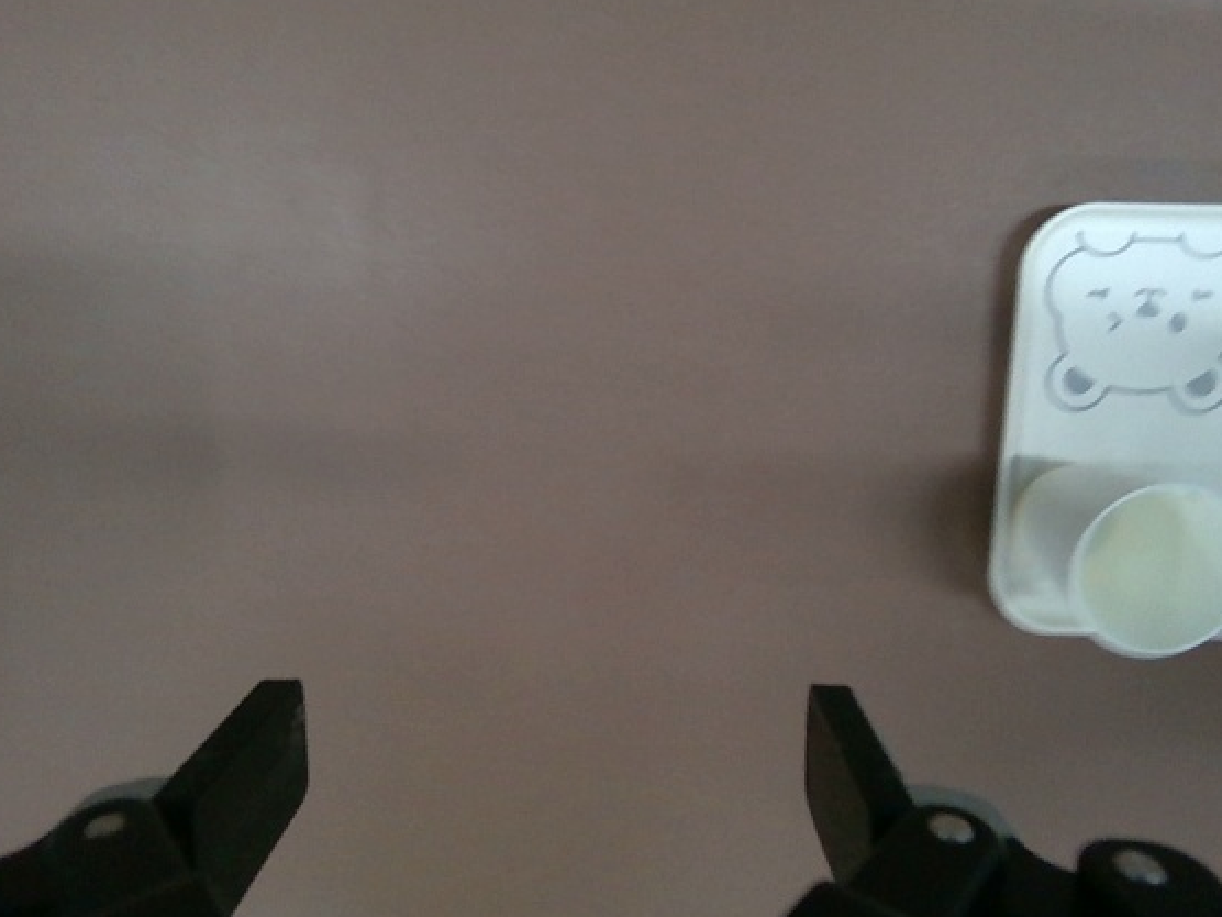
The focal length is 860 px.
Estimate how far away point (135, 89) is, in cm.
43.0
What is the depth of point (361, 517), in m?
0.46
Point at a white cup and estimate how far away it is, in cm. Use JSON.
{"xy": [1152, 561], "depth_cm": 38.1}
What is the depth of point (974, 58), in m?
0.41
